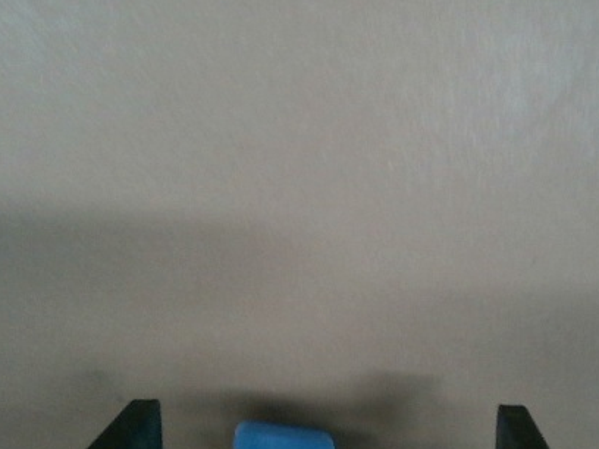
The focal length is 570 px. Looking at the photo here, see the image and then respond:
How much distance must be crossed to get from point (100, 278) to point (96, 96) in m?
0.054

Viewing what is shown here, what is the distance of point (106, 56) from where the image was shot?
17.1 cm

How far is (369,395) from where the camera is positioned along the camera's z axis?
0.181m

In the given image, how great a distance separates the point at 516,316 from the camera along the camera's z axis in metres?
0.177

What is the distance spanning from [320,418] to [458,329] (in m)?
0.052

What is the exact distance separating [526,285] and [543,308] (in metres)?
0.010

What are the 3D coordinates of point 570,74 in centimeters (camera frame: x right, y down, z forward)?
(8.4, -4.7, 16.8)

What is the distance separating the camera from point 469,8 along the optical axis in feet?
0.547

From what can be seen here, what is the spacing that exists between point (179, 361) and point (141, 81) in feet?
0.279

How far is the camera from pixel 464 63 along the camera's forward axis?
0.169m

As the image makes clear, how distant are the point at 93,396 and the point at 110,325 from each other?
2.3 centimetres

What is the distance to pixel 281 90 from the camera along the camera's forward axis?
171mm

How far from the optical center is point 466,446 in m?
0.182

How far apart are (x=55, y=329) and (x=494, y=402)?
0.456ft

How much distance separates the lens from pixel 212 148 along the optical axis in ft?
0.567

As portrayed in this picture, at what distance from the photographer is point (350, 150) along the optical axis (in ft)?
0.565

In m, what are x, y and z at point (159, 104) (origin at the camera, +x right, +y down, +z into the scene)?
(-0.040, -0.035, 0.172)

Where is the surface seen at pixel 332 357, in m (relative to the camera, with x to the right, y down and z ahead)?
(0.011, 0.042, 0.180)
